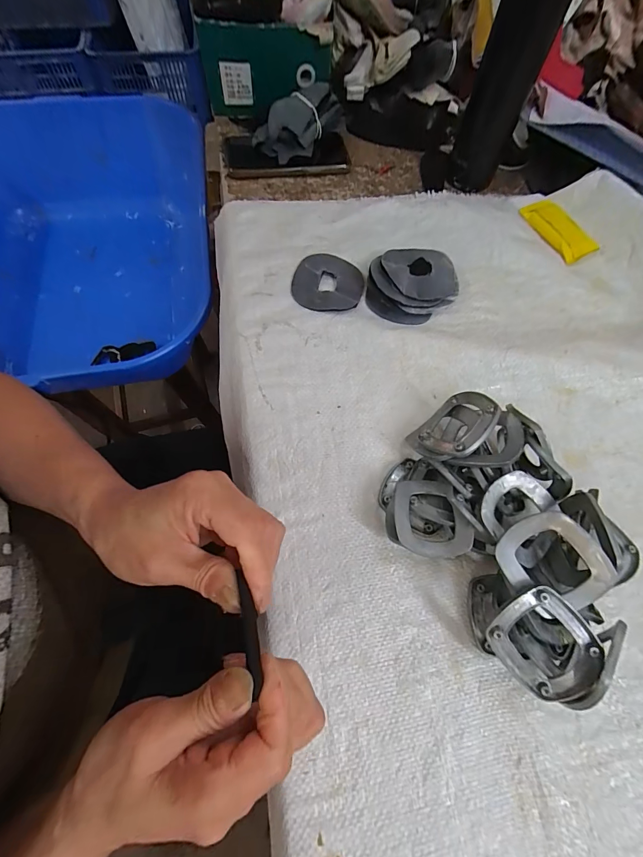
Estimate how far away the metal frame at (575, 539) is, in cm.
23.4
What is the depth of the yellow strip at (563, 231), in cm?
45.1
